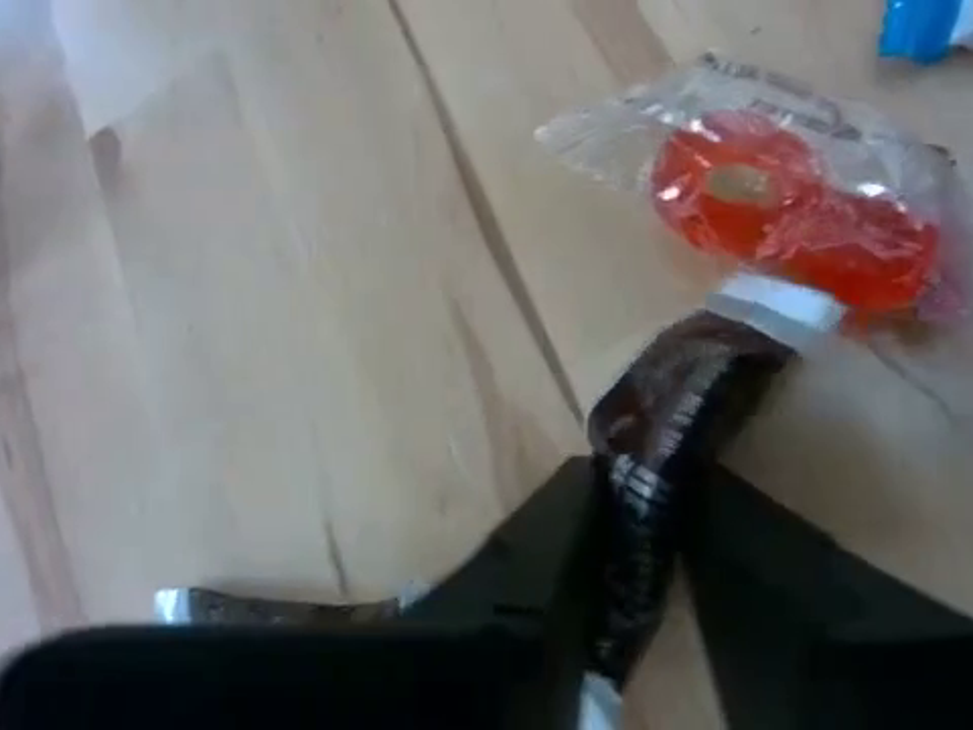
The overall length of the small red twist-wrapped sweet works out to 0.045 m.
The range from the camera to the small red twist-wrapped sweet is 0.100 m.
